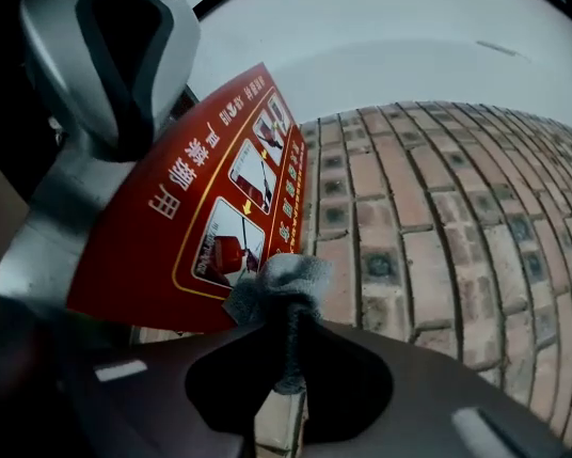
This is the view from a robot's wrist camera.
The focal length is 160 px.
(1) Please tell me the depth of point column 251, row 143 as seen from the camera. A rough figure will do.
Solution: Looks like 16 cm.
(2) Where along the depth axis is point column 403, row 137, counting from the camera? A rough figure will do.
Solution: 27 cm from the camera.
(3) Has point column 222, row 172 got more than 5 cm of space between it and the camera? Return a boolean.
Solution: True
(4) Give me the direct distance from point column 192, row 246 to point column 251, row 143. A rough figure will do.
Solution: The distance is about 12 cm.
